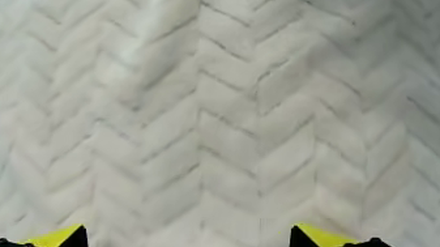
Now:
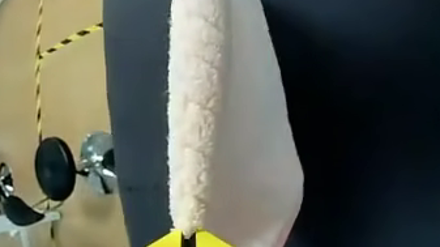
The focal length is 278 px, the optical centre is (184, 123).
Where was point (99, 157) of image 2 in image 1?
out of view
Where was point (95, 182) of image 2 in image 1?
out of view
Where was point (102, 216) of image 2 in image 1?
out of view
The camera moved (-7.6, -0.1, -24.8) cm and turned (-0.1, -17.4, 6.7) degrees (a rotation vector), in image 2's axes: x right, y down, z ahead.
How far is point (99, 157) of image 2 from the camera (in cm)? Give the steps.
Match in image 1: out of view, so can't triangulate
Estimated depth ≈ 148.3 cm
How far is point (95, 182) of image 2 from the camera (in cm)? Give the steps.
Match in image 1: out of view, so can't triangulate
Estimated depth ≈ 152.3 cm
